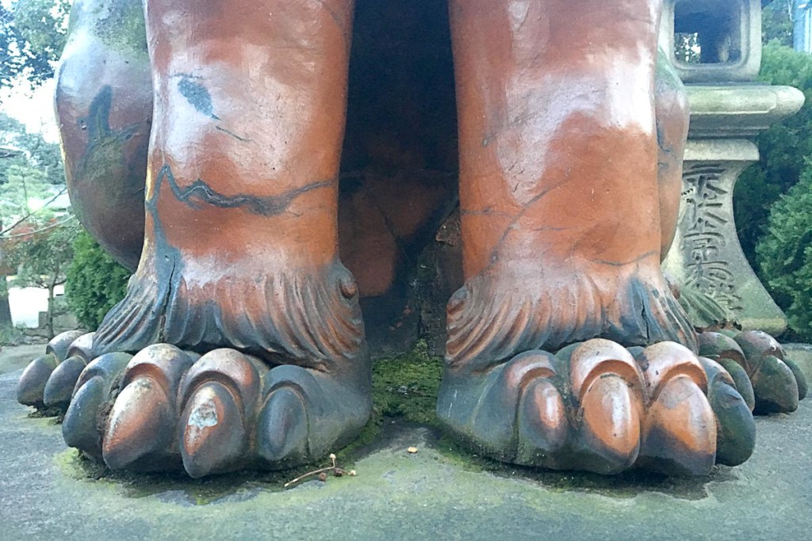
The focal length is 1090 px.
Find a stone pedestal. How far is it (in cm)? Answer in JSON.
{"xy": [714, 206], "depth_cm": 373.1}
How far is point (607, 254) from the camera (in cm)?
131.8
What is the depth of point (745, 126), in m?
3.639
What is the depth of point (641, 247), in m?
1.334
